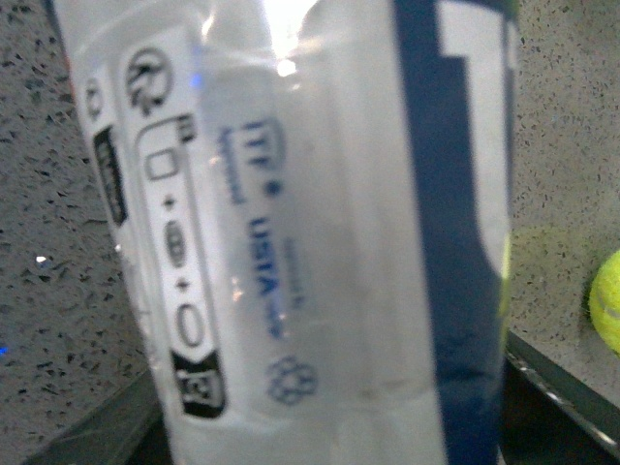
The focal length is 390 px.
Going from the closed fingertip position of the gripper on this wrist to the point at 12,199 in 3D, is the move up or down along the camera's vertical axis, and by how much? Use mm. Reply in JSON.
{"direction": "up", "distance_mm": 31}

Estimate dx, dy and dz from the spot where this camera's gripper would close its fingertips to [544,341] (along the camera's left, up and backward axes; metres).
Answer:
(-0.103, -0.027, -0.081)

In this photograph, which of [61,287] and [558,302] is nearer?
[61,287]

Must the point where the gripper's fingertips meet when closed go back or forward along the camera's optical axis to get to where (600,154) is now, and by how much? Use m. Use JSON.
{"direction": "forward", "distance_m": 0.089}

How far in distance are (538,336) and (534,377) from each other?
12.4cm

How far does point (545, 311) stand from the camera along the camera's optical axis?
18.1 centimetres

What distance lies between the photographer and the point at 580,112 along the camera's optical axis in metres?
0.184

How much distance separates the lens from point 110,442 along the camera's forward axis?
0.200 feet

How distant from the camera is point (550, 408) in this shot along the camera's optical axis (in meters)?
0.071

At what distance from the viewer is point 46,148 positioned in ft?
0.303

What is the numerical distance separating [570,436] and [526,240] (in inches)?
4.92

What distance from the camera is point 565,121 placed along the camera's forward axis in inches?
7.07

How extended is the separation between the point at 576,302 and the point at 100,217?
20.9cm

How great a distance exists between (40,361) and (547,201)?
0.201m

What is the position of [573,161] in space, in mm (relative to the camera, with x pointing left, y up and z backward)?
(-126, 36, -183)

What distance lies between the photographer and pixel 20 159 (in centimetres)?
9.0

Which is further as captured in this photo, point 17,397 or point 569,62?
point 569,62

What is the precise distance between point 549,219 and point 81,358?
0.192m

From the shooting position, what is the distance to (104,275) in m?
0.098

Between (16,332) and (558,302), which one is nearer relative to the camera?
(16,332)

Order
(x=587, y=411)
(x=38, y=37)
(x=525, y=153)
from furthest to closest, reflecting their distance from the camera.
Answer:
(x=525, y=153) → (x=38, y=37) → (x=587, y=411)

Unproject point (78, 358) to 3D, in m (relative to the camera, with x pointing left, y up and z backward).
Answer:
(0.058, -0.031, -0.096)

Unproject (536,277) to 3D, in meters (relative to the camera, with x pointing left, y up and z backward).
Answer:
(-0.105, -0.019, -0.179)

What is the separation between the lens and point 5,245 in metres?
0.090

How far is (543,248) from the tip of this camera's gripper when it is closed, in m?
0.129

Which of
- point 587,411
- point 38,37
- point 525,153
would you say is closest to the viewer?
point 587,411

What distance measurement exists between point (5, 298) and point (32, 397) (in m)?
0.025
